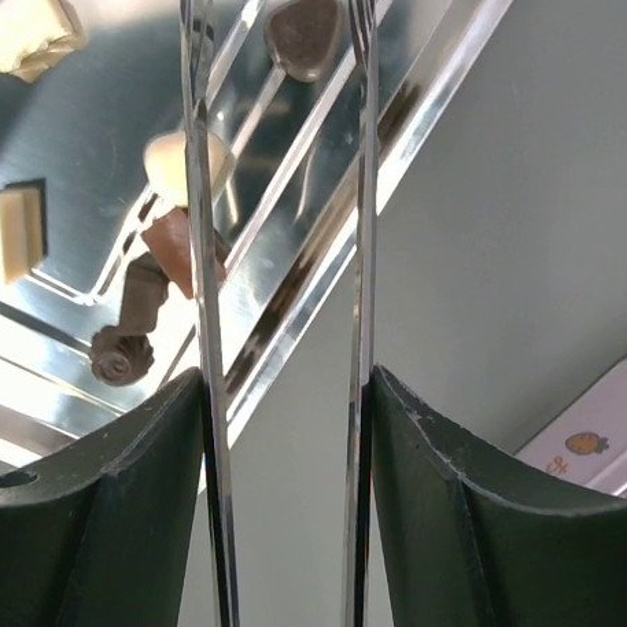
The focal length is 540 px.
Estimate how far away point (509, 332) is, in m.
0.267
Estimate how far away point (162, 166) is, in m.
0.214
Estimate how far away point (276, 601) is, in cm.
30.5
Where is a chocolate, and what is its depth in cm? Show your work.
Position in the image: (303, 30)
Edges: (265, 38), (339, 38)
Size in the image = 339 - 265 = 74 px
Real size ≈ 3.0 cm
Distance = focal length · real size / size in the image = 540 · 3.0 / 74 = 21.9 cm
